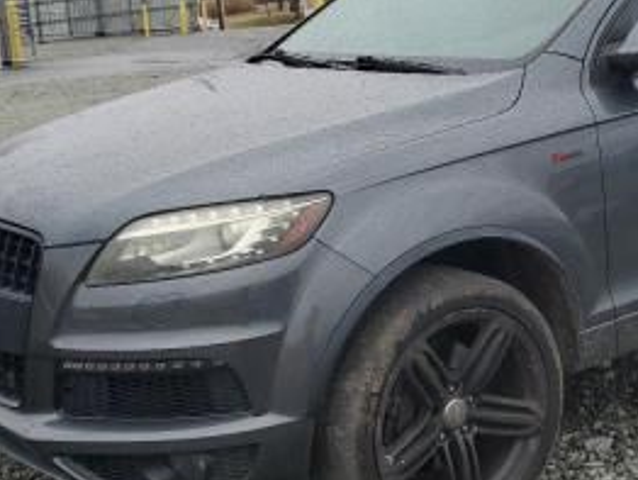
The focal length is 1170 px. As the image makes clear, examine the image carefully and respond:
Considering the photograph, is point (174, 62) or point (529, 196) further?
point (174, 62)

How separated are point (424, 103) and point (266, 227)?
1.99ft

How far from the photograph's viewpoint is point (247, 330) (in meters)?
2.78

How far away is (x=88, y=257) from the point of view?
9.40 ft

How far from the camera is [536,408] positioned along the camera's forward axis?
316 cm

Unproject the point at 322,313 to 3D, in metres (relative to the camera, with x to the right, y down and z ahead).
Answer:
(0.01, 0.17, 2.81)

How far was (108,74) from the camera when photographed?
2154cm

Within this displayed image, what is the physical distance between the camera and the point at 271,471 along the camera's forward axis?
2855 mm

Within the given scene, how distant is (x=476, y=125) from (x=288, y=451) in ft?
3.18

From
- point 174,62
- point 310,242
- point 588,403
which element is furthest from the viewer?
point 174,62

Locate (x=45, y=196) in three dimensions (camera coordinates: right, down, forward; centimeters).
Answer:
(-67, -11, 305)

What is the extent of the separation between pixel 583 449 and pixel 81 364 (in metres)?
1.58

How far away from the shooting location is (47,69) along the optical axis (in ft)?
83.5

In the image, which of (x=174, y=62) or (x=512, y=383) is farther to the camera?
(x=174, y=62)

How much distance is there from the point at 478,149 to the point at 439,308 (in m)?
0.44

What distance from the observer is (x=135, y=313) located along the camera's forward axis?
282 cm

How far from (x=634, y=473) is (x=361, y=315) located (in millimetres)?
1121

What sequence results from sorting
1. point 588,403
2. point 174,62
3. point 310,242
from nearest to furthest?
point 310,242, point 588,403, point 174,62

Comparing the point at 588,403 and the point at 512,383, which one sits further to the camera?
the point at 588,403

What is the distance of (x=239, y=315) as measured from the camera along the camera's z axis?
278cm

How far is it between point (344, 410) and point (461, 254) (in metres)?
0.56

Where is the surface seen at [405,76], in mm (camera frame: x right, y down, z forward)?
(255, -483, 3458)

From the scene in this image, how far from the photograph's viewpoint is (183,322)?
9.15ft
